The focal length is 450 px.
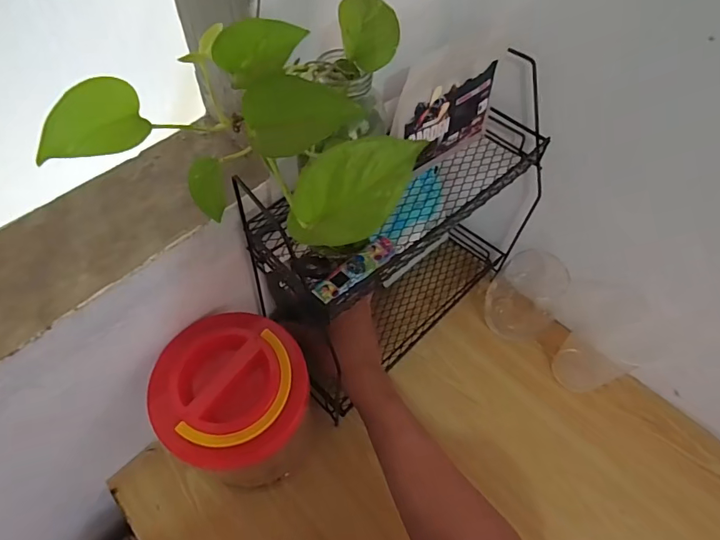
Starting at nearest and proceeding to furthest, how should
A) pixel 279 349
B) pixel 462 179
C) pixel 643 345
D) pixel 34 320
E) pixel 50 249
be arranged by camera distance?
1. pixel 34 320
2. pixel 50 249
3. pixel 279 349
4. pixel 462 179
5. pixel 643 345

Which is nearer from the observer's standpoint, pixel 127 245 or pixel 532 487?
pixel 127 245

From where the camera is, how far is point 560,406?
0.569 metres

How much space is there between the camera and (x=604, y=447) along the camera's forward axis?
547mm

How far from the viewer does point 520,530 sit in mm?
501

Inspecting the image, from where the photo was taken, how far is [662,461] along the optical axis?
0.540 meters

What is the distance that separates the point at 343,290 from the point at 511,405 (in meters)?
0.304

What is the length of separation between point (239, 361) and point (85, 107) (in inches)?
10.10

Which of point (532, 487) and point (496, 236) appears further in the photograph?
point (496, 236)

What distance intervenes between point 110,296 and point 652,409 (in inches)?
23.92

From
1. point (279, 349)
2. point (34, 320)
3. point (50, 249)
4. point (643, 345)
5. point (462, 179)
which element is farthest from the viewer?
point (643, 345)

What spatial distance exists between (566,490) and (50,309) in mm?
538

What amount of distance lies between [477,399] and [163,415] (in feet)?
1.199

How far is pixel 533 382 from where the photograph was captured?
586mm

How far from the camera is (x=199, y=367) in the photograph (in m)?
0.396

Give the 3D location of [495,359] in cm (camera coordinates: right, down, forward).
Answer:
(17.5, 11.5, 59.9)

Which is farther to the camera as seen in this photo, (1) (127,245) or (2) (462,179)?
(2) (462,179)

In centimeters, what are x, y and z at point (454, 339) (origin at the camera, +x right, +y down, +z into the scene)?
(12.4, 9.2, 61.2)

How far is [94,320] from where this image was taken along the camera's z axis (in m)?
0.339

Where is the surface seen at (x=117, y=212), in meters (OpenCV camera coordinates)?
(-0.207, -0.049, 0.376)

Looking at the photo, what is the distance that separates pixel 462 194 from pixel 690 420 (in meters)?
0.390

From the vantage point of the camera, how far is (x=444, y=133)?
0.459m

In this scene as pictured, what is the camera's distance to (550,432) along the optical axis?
551 mm
